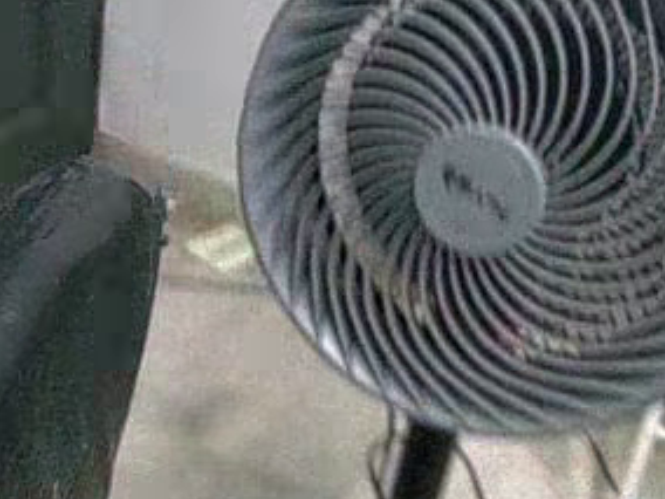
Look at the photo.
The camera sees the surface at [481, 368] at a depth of 48.1 centimeters.
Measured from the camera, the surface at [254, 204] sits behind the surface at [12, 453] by 43.1 centimeters.
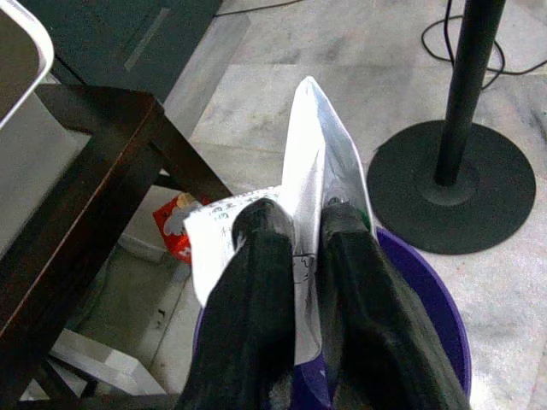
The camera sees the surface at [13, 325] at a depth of 30.9 centimeters.
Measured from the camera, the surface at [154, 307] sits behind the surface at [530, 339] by 21.5 centimeters.
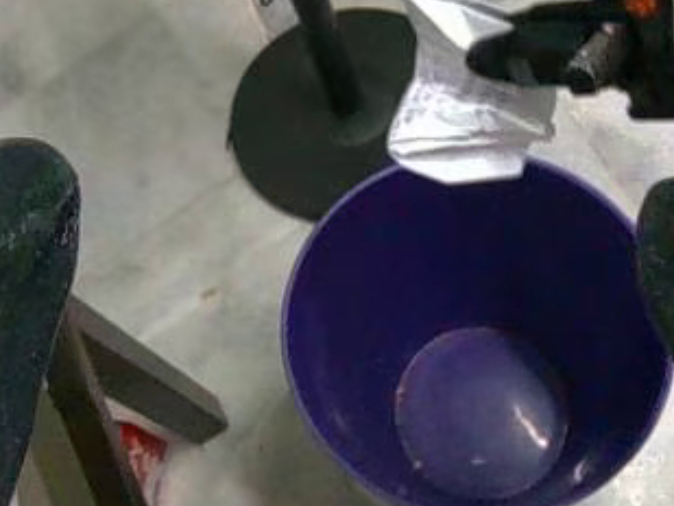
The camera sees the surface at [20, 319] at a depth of 8.4 centimeters.
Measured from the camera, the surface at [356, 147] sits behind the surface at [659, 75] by 66.7 centimeters.
